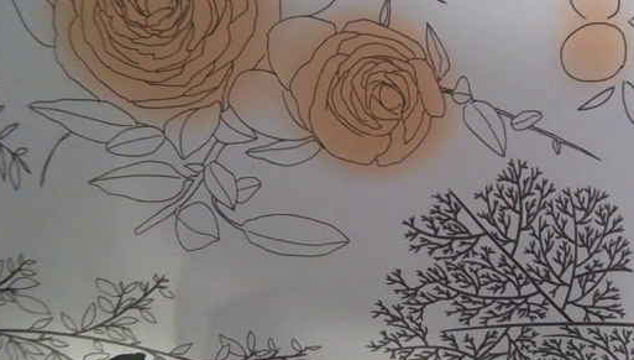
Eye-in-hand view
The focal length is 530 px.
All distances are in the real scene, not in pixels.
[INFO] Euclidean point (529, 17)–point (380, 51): 0.03 meters
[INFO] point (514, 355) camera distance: 0.10 meters
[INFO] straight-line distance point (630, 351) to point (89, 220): 0.11 meters
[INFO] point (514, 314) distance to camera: 0.10 meters
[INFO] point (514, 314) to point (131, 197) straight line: 0.08 meters
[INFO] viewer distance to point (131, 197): 0.11 meters
